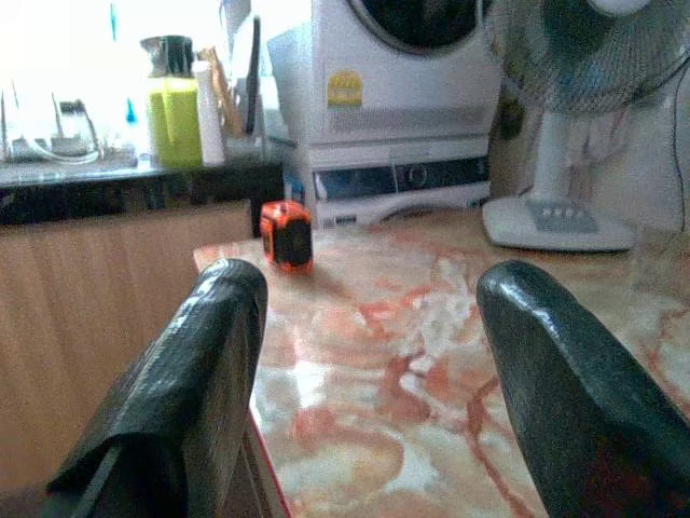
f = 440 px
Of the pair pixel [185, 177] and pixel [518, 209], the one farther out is pixel [185, 177].
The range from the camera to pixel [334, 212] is 109.1 centimetres.
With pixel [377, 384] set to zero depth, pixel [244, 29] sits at 75.8 centimetres.
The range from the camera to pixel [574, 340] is 7.0 centimetres.
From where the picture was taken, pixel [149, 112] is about 111.7 centimetres away.
